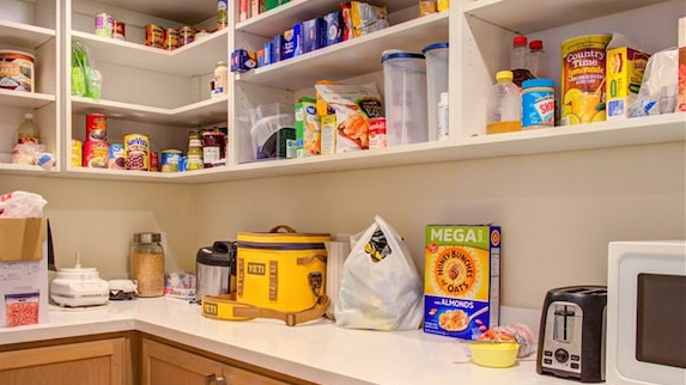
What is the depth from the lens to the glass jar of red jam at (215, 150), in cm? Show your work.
Opposite edges: (213, 127), (215, 166)
Real span across the view: about 17.0 cm
Span in pixels = sqrt((215 - 213)^2 + (166 - 127)^2) = 39 px
Focal length: about 600 px
Distance = focal length * real span / span in pixels = 600 * 17.0 / 39 = 261.5 cm
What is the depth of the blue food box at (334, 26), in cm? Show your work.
Opposite edges: (333, 11), (334, 45)
Real span across the view: about 11.0 cm
Span in pixels = sqrt((334 - 333)^2 + (45 - 11)^2) = 34 px
Distance = focal length * real span / span in pixels = 600 * 11.0 / 34 = 194.1 cm
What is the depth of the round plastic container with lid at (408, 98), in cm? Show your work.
Opposite edges: (402, 51), (407, 146)
Real span across the view: about 28.4 cm
Span in pixels = sqrt((407 - 402)^2 + (146 - 51)^2) = 95 px
Distance = focal length * real span / span in pixels = 600 * 28.4 / 95 = 179.4 cm
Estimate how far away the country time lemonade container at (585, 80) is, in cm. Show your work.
Opposite edges: (586, 36), (581, 124)
Real span across the view: about 21.1 cm
Span in pixels = sqrt((586 - 581)^2 + (124 - 36)^2) = 88 px
Distance = focal length * real span / span in pixels = 600 * 21.1 / 88 = 143.9 cm
